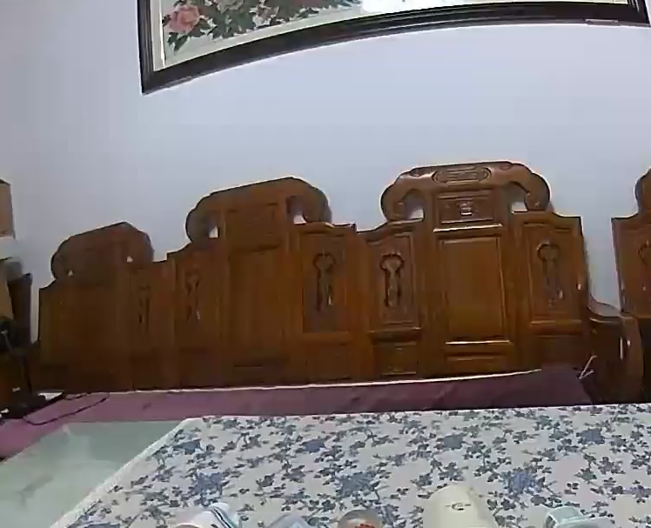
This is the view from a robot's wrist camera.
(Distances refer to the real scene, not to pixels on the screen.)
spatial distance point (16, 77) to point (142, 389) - 5.5 ft
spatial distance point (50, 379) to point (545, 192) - 6.8 ft
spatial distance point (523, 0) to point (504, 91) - 1.2 ft
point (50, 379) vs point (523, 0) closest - point (523, 0)
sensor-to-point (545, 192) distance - 5.1 ft
